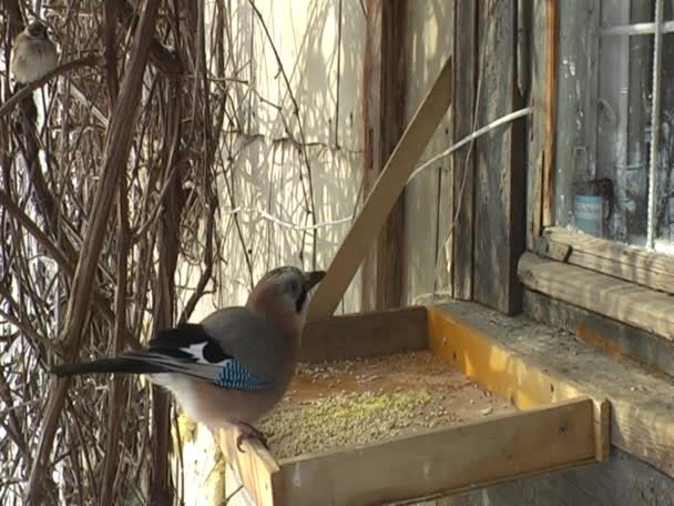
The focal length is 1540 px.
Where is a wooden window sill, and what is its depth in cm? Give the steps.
Position in the image: (600, 294)
Opposite edges: (518, 265), (673, 320)
Size in the image = √((673 − 518)² + (320 − 265)²) = 164 px
Physical size ≈ 17.8 cm
Depth = focal length × physical size / size in the image = 1540 × 17.8 / 164 = 167.1 cm
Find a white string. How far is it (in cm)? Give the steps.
Position in the image: (411, 178)
Opposite edges: (227, 213), (531, 111)
Size in the image = √((531 − 227)² + (213 − 111)²) = 321 px
Physical size ≈ 49.3 cm
Depth = focal length × physical size / size in the image = 1540 × 49.3 / 321 = 236.5 cm
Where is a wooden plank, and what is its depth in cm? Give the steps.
Position in the image: (381, 195)
Opposite edges: (310, 320), (450, 58)
Size in the image = √((450 − 310)² + (320 − 58)²) = 297 px
Physical size ≈ 37.3 cm
Depth = focal length × physical size / size in the image = 1540 × 37.3 / 297 = 193.4 cm
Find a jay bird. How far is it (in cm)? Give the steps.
Position in the image: (227, 355)
Opposite edges: (57, 375), (305, 320)
Size in the image = √((305 − 57)² + (375 − 320)²) = 254 px
Physical size ≈ 26.9 cm
Depth = focal length × physical size / size in the image = 1540 × 26.9 / 254 = 163.1 cm
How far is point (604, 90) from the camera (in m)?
1.718
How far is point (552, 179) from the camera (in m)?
1.785
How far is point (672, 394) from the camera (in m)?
1.548
